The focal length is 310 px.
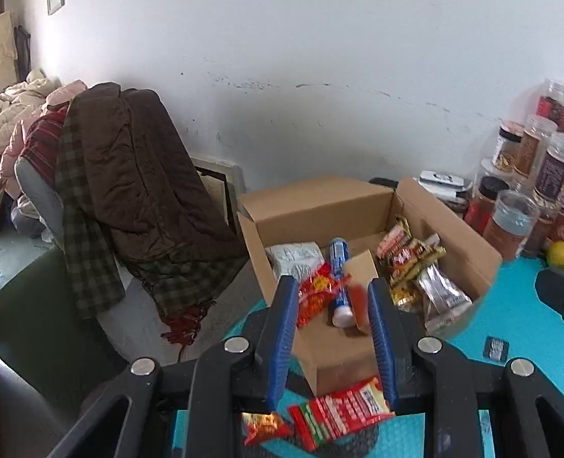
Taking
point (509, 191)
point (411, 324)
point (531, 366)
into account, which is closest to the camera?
point (531, 366)

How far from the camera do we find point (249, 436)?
0.271 m

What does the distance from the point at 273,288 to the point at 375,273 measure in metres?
0.133

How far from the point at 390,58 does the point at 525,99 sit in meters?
0.288

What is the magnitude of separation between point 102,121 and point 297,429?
0.708 meters

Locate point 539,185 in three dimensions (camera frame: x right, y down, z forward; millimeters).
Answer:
(406, -62, 369)

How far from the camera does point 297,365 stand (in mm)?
351

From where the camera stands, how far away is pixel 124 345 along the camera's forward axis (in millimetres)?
657

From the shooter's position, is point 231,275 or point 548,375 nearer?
point 548,375

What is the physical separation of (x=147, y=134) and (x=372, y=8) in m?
0.612

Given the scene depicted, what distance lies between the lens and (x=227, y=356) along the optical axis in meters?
0.077

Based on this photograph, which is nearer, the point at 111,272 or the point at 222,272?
the point at 111,272

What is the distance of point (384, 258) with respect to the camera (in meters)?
0.390

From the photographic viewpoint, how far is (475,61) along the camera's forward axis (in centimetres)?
44.0

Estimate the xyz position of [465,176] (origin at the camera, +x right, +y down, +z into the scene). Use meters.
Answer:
(0.391, -0.110, 0.581)

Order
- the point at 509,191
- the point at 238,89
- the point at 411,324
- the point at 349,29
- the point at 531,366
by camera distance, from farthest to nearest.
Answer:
1. the point at 238,89
2. the point at 349,29
3. the point at 509,191
4. the point at 411,324
5. the point at 531,366

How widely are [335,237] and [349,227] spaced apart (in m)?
0.027

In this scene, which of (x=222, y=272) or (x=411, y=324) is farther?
(x=222, y=272)

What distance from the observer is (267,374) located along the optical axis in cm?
7.5

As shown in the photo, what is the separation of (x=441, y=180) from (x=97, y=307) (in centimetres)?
80.2

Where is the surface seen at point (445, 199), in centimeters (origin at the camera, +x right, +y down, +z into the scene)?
(32.4, -5.5, 56.0)

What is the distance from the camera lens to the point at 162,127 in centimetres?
76.9

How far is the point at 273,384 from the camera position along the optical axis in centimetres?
7.3
